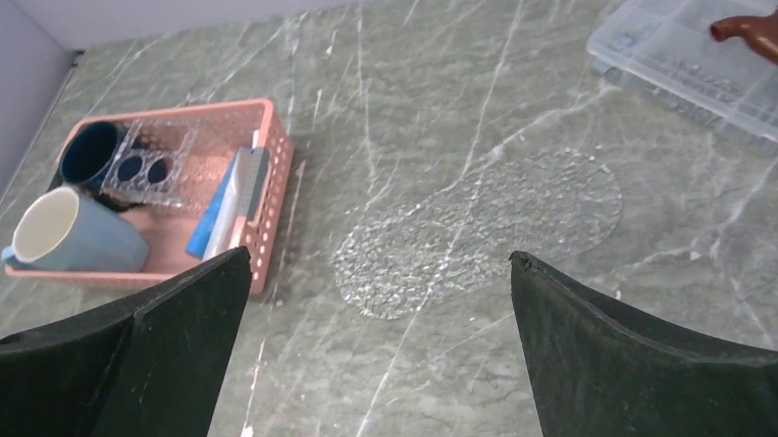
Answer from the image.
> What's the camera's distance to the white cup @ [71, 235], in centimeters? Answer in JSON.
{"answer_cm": 43.8}
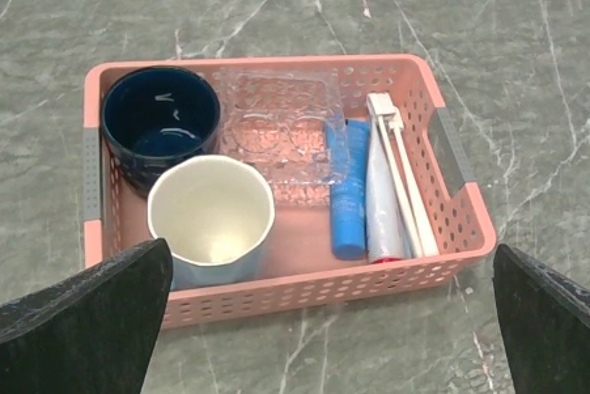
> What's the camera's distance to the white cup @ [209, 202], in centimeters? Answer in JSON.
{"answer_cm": 39.7}
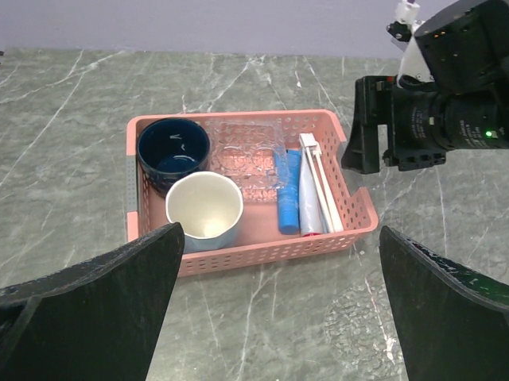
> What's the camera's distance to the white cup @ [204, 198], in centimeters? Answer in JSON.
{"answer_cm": 39.3}
